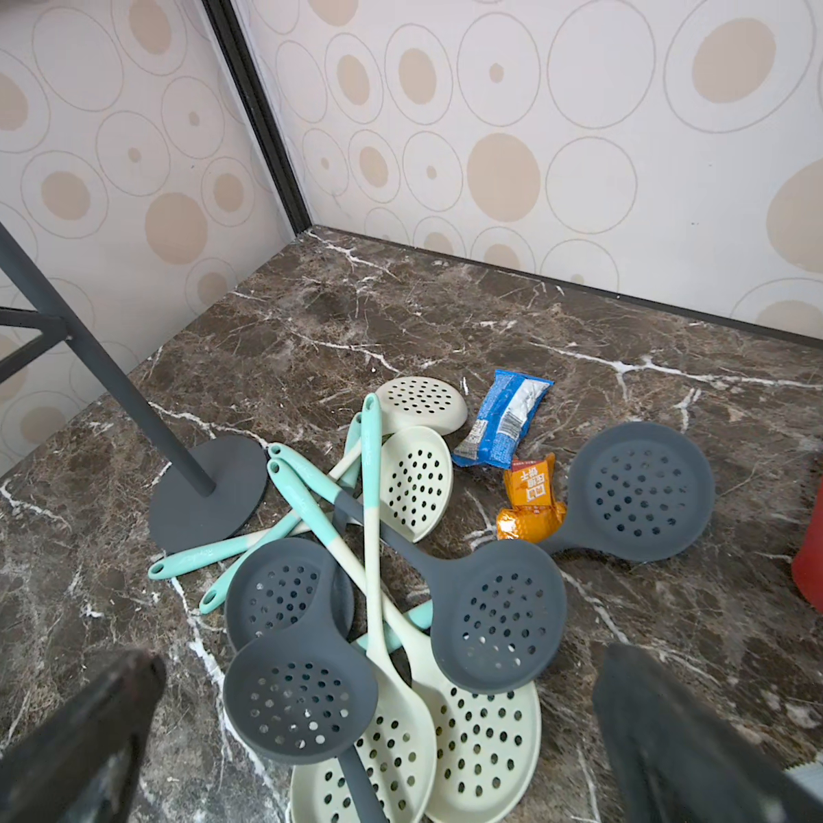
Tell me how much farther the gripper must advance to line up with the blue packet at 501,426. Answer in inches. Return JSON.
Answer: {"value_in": 12.8}
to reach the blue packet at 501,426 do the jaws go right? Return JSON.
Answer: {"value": true}
